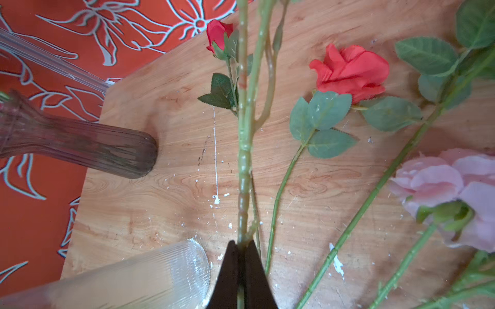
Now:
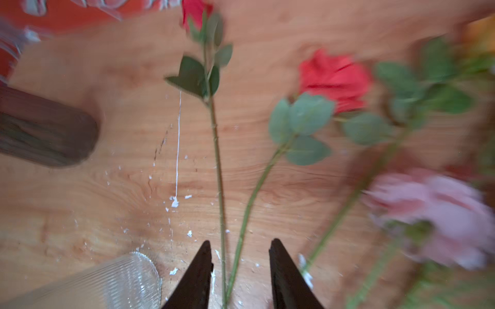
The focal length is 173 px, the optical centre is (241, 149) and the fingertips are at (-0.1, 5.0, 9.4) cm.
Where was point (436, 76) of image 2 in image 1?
[478, 39]
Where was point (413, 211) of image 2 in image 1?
[440, 196]
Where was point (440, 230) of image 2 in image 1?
[478, 214]
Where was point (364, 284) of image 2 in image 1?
[396, 272]
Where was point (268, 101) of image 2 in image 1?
[289, 101]
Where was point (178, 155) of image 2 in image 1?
[216, 160]
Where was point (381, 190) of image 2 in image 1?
[407, 176]
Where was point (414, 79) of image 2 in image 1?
[452, 48]
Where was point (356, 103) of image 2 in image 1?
[376, 89]
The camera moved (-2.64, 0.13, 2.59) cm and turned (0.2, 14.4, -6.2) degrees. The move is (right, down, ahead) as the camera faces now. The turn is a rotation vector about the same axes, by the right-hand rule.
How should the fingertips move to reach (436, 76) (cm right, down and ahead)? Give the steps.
In image 1: (478, 39)
Lens distortion: small
Corrected for the turn = (478, 39) rotated by (-0.2, -14.4, 6.2) degrees = (390, 84)
Parallax in x = 390 − 436 = -46 px
Pixels from centre = 390 − 241 = 149 px
Depth = (focal length × move right − pixels from centre × move ahead) ÷ parallax = (173 × (-2.64) − 149 × 2.59) ÷ (-46) = (-456.72 − 385.91) ÷ (-46) = -842.63 ÷ (-46) = 18.3 cm
Right of the camera ≈ 20.6 cm
Down from the camera ≈ -7.2 cm
Offset = (right, down, depth) − fingertips = (20.6, -7.2, 18.3) − (-0.1, 5.0, 9.4) = (20.7, -12.2, 8.9) cm
Would the fingertips close on that exact spot? no
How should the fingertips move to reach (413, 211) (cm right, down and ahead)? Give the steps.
In image 1: (440, 196)
Lens distortion: small
Corrected for the turn = (440, 196) rotated by (-0.2, -14.4, 6.2) degrees = (356, 202)
Parallax in x = 356 − 413 = -57 px
Pixels from centre = 356 − 241 = 115 px
Depth = (focal length × move right − pixels from centre × move ahead) ÷ parallax = (173 × (-2.64) − 115 × 2.59) ÷ (-57) = (-456.72 − 297.85) ÷ (-57) = -754.57 ÷ (-57) = 13.2 cm
Right of the camera ≈ 13.1 cm
Down from the camera ≈ 4.5 cm
Offset = (right, down, depth) − fingertips = (13.1, 4.5, 13.2) − (-0.1, 5.0, 9.4) = (13.2, -0.5, 3.8) cm
Would the fingertips close on that exact spot? no
